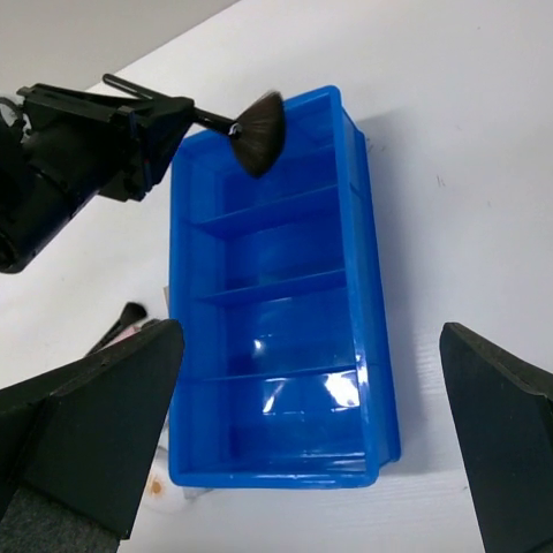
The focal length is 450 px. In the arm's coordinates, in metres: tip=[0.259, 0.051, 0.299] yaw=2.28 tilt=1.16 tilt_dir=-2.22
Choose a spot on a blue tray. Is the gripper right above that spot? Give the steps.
Blue tray: pixel (285, 403)
Spot straight below the gripper: (461, 366)
Offset right in the image ≈ -0.174 m
Offset up in the image ≈ -0.035 m
Image right, in the arm's axes = (cos(yaw), sin(yaw)) = (cos(2.28), sin(2.28)) = (-0.651, 0.759)
Image up, in the arm's axes = (-sin(yaw), cos(yaw)) = (-0.759, -0.651)
Move = offset right * image right + offset up * image up = -0.174 * (-0.651, 0.759) + (-0.035) * (-0.759, -0.651) = (0.140, -0.109) m
Target = tip + move = (0.259, 0.051) + (0.140, -0.109) = (0.399, -0.058) m
Distance to move = sqrt(0.140^2 + (-0.109)^2) = 0.177 m
Lined up (within 0.02 m)? 0.177 >= 0.02, so no
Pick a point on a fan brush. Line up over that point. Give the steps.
Fan brush: pixel (256, 135)
Spot straight below the gripper: (461, 366)
Offset right in the image ≈ -0.139 m
Offset up in the image ≈ 0.192 m
Image right, in the arm's axes = (cos(yaw), sin(yaw)) = (cos(2.28), sin(2.28)) = (-0.651, 0.759)
Image up, in the arm's axes = (-sin(yaw), cos(yaw)) = (-0.759, -0.651)
Move = offset right * image right + offset up * image up = -0.139 * (-0.651, 0.759) + 0.192 * (-0.759, -0.651) = (-0.055, -0.230) m
Target = tip + move = (0.259, 0.051) + (-0.055, -0.230) = (0.204, -0.179) m
Distance to move = sqrt((-0.055)^2 + (-0.230)^2) = 0.236 m
Lined up to begin with (within 0.02 m)? 0.236 >= 0.02, so no
